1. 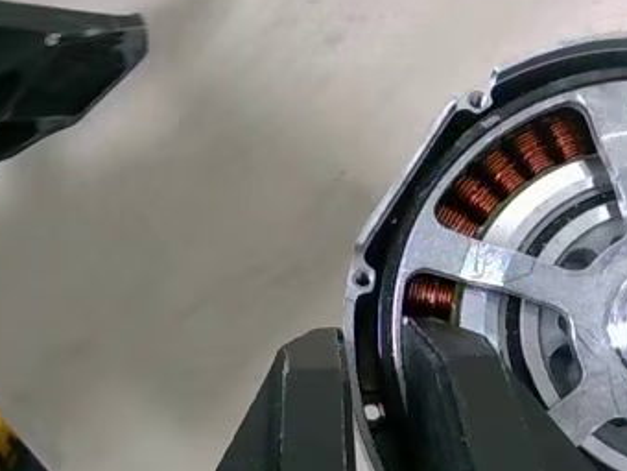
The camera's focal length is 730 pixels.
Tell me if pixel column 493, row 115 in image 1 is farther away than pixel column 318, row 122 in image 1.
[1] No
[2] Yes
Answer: 1
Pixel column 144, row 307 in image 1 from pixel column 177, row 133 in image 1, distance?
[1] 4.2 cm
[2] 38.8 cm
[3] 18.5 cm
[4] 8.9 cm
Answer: 1
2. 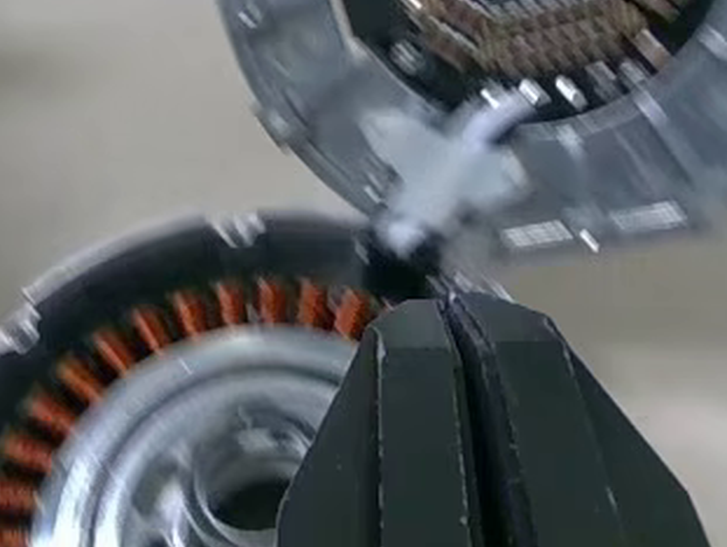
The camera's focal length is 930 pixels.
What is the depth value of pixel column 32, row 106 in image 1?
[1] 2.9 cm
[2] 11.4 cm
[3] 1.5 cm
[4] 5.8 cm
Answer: 2
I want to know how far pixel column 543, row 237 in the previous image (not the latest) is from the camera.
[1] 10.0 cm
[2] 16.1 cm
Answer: 1
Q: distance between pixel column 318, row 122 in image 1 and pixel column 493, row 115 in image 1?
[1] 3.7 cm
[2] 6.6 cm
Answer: 2
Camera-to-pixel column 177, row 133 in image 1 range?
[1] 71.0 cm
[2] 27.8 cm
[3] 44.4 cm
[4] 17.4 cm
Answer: 4
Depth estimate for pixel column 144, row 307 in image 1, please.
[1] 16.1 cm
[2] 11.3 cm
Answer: 1
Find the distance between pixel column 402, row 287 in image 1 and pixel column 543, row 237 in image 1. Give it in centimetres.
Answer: 2.0 cm
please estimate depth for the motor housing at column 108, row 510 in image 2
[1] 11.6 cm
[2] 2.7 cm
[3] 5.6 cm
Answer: 1
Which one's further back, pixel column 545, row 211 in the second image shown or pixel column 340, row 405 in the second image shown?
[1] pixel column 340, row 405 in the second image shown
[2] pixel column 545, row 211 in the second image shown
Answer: 2
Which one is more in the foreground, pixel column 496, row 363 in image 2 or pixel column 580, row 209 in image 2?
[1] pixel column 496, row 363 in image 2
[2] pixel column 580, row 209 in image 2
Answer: 1
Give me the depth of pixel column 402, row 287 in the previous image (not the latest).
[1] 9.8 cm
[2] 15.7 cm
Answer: 1
